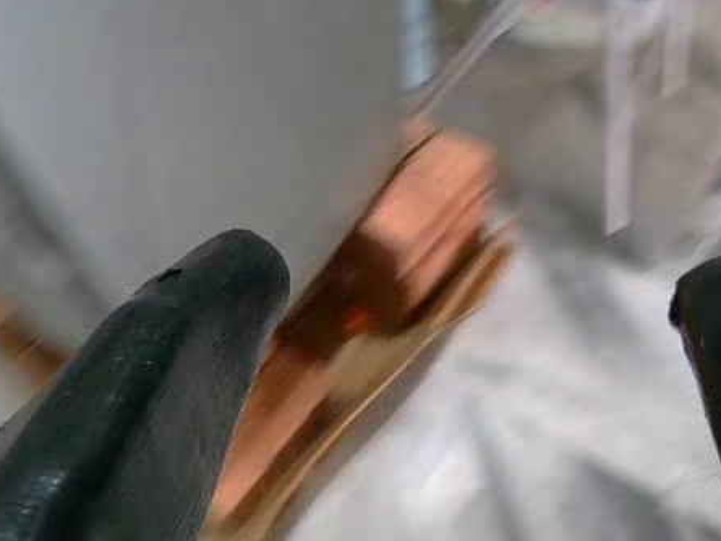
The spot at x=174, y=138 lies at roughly 47.8 cm from the camera.
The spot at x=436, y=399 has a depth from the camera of 87.9 cm.
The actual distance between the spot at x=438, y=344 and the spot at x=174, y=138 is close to 54.6 cm.
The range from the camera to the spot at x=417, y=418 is 86.6 cm.
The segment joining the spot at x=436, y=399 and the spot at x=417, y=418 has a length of 3.8 cm.
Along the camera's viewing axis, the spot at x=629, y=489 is 79.9 cm out.
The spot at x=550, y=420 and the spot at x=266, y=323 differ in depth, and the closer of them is the spot at x=266, y=323.
